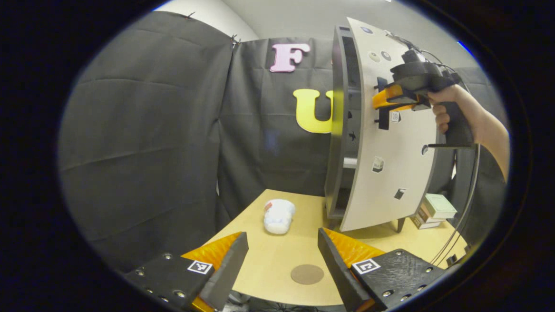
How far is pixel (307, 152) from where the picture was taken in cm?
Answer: Maybe 87.9 cm.
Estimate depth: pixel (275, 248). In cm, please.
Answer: 43.8 cm or so.
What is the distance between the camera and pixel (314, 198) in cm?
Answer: 85.1 cm from the camera.
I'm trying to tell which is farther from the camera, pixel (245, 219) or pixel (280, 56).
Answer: Pixel (280, 56) is the more distant one.
